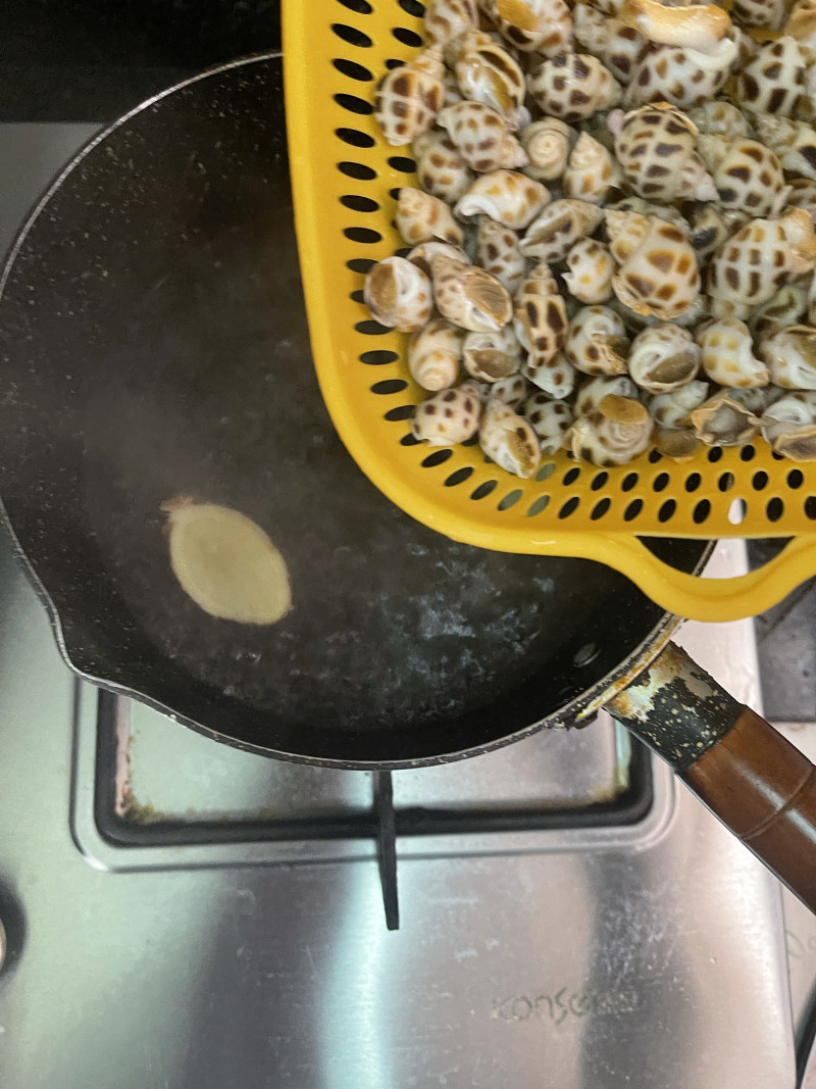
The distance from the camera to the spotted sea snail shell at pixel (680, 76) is 35 cm.
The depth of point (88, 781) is 47 cm.
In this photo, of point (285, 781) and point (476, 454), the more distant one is point (285, 781).
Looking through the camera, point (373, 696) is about 43 cm away.
